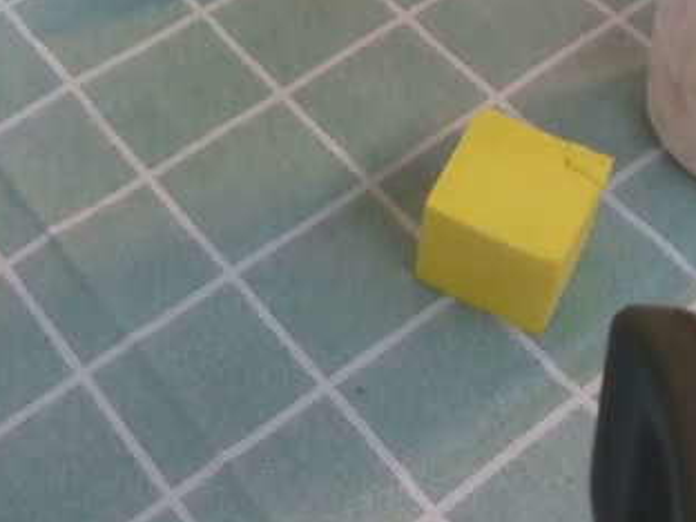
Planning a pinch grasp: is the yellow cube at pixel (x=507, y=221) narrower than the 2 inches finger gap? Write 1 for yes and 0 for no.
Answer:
1
